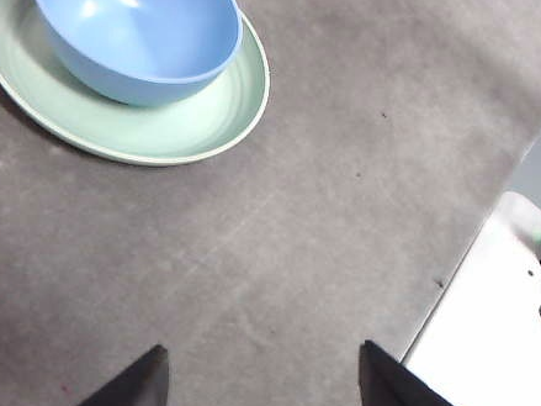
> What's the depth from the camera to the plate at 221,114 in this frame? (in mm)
424 mm
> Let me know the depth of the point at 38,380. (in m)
0.29 m
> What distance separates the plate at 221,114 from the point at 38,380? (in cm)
23 cm
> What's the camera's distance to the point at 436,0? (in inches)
25 in
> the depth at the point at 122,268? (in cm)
34 cm
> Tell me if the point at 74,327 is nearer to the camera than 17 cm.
no
